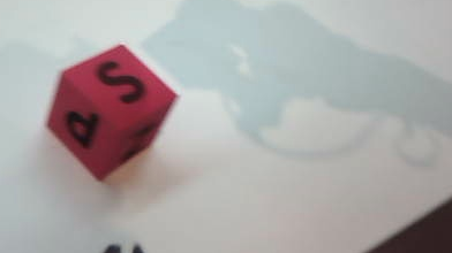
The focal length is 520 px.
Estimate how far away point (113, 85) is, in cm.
31.1
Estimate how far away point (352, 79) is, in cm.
49.6
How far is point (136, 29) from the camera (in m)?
0.44
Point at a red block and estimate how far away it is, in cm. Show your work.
Pixel: (111, 109)
Edges: (67, 147), (147, 67)
Size in pixels = sqrt((147 - 67)^2 + (147 - 67)^2) = 113 px
Real size: about 7.0 cm
Depth = focal length * real size / size in pixels = 520 * 7.0 / 113 = 32.2 cm
